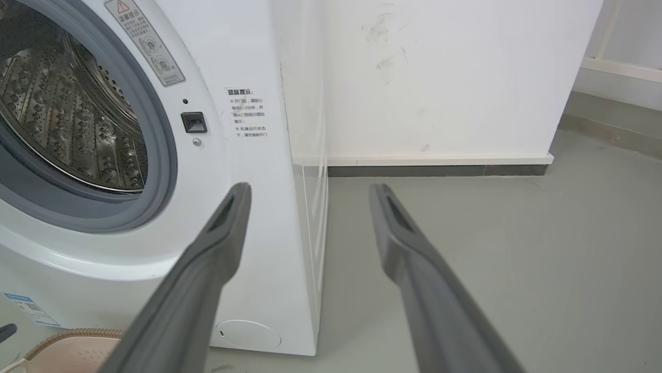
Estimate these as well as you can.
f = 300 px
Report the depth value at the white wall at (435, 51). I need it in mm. About 782 mm
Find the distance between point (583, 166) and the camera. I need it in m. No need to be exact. About 1.02 m
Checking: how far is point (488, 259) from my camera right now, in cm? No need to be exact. About 74 cm
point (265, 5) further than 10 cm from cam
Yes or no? Yes
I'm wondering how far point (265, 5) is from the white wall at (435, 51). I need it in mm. About 684 mm
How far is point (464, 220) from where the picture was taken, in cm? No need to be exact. About 85 cm
